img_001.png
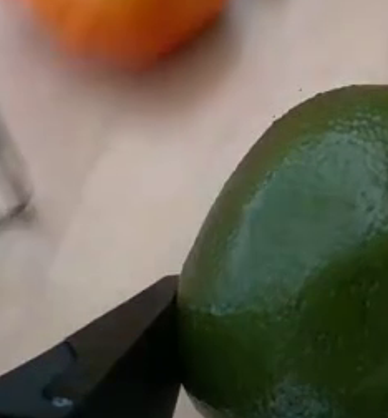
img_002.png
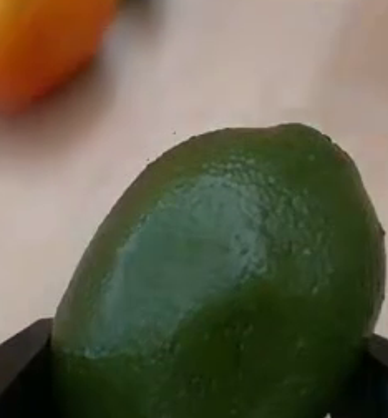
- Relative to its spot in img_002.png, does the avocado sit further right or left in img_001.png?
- Right
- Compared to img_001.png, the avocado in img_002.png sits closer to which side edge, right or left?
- Left
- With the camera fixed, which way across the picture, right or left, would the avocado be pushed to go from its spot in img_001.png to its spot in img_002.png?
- Left
